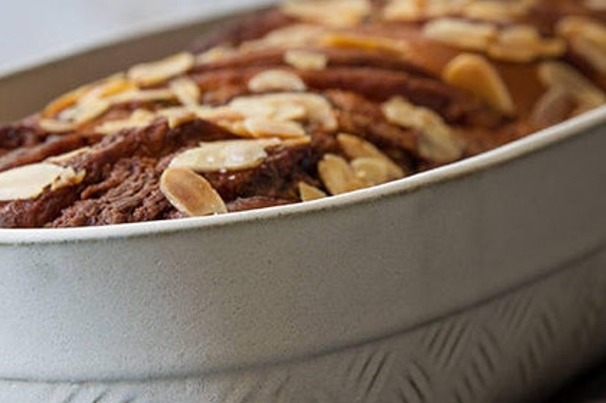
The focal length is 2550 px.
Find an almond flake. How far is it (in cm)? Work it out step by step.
Location: (223, 156)
Edge pixels: (170, 161), (279, 143)
Span in the image = √((279 - 170)² + (161 - 143)²) = 110 px
Actual span ≈ 2.0 cm
Distance from the camera = focal length · actual span / span in the image = 2550 · 2.0 / 110 = 46.4 cm
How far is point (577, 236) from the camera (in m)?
0.489
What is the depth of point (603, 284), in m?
0.506
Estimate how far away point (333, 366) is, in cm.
43.3
